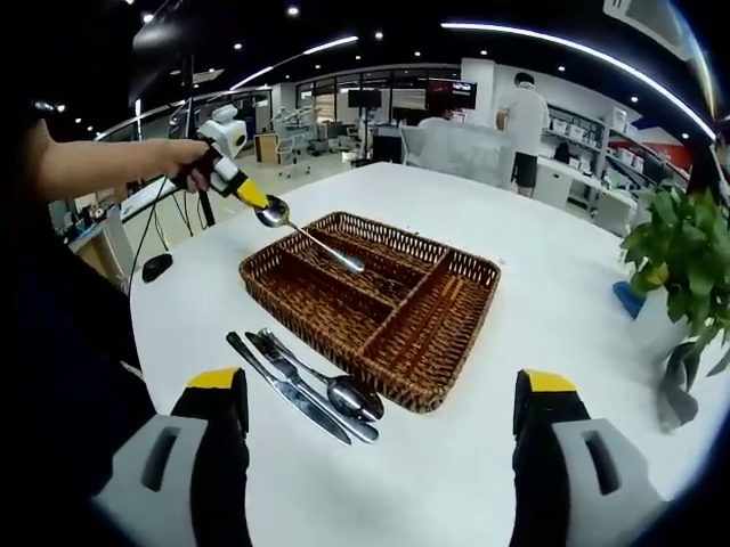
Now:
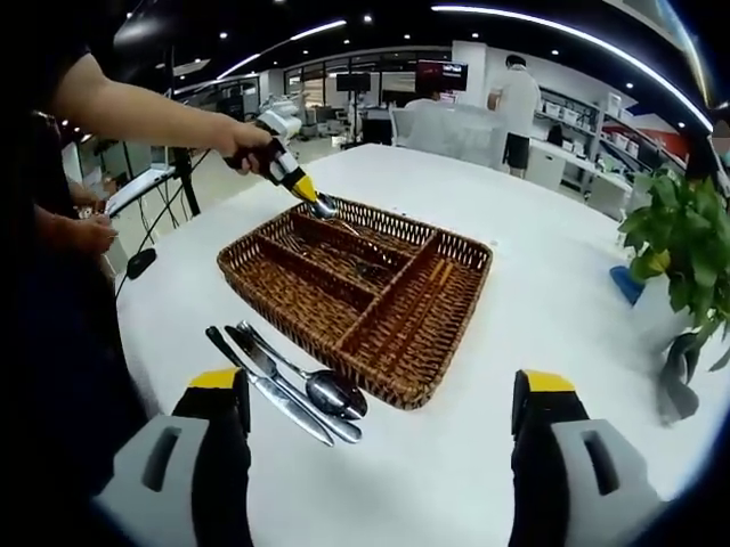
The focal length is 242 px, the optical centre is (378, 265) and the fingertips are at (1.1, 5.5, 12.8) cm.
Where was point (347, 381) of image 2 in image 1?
[365, 386]
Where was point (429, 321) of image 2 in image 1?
[441, 333]
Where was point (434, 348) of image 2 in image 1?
[445, 357]
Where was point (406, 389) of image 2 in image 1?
[422, 391]
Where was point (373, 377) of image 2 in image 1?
[392, 381]
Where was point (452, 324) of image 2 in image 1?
[462, 335]
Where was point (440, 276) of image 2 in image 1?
[451, 292]
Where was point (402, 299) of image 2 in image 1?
[416, 312]
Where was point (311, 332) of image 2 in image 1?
[334, 339]
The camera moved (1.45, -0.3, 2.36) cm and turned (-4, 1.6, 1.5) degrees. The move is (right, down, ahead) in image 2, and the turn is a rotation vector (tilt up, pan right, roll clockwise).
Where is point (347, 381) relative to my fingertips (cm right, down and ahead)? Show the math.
In image 1: (365, 386)
Lens distortion: too large to triangulate
Depth ≈ 23.1 cm
Right of the camera ≈ -3.2 cm
Down from the camera ≈ 12.2 cm
Offset = (right, down, depth) − fingertips = (-3.2, 12.2, 23.1) − (1.1, 5.5, 12.8) = (-4.3, 6.7, 10.3) cm
Would closing now pinch that exact spot? no
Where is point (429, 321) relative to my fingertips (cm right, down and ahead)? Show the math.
In image 1: (441, 333)
Lens distortion: small
Without the rotation = (441, 333) rotated by (4, -1.6, -1.5) degrees = (434, 313)
Shift in y = 313 − 321 = -8 px, too small to triangulate
Depth ≈ 29.2 cm
Right of the camera ≈ 6.4 cm
Down from the camera ≈ 7.0 cm
Offset = (right, down, depth) − fingertips = (6.4, 7.0, 29.2) − (1.1, 5.5, 12.8) = (5.3, 1.5, 16.4) cm
Would closing now pinch that exact spot? no
